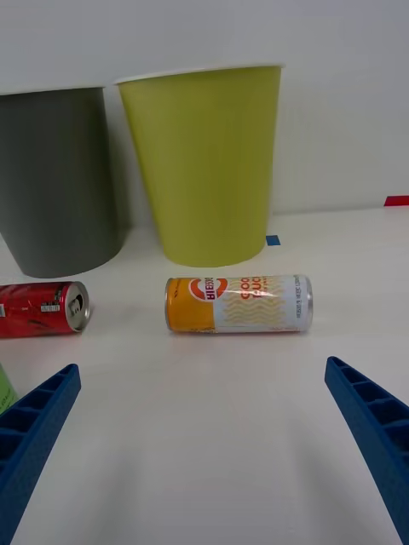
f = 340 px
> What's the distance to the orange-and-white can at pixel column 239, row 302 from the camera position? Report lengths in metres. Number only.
0.299
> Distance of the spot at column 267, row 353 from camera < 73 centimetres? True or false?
True.
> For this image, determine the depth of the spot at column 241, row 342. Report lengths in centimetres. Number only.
31.4
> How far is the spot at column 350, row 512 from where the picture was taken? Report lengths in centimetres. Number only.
18.4
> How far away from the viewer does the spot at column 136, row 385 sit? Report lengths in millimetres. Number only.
279
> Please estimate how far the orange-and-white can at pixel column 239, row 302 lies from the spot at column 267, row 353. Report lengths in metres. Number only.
0.052
